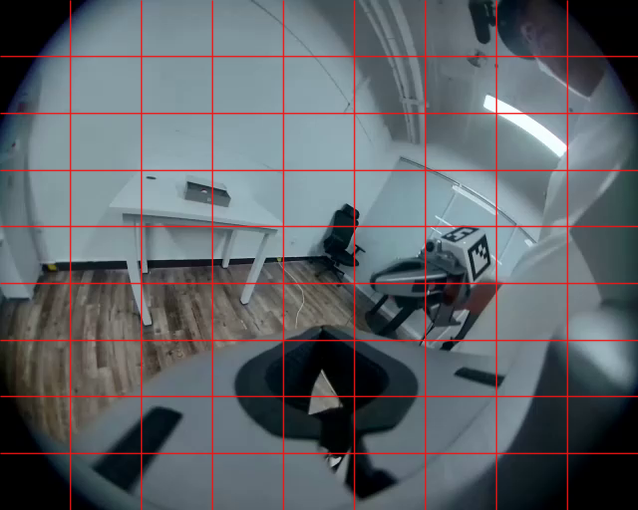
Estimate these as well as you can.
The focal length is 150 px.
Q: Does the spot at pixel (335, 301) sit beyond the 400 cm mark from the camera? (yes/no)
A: No
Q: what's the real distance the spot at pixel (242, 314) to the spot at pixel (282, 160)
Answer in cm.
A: About 133 cm
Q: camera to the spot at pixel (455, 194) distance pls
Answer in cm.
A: About 175 cm
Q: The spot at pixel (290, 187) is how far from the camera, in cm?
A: About 143 cm
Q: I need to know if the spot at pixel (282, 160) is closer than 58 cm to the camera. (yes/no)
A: No
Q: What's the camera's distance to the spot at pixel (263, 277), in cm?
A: About 157 cm
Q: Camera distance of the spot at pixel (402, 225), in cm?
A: About 221 cm
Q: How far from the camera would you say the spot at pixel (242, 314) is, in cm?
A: About 105 cm
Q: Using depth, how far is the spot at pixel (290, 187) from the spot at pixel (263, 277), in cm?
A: About 99 cm
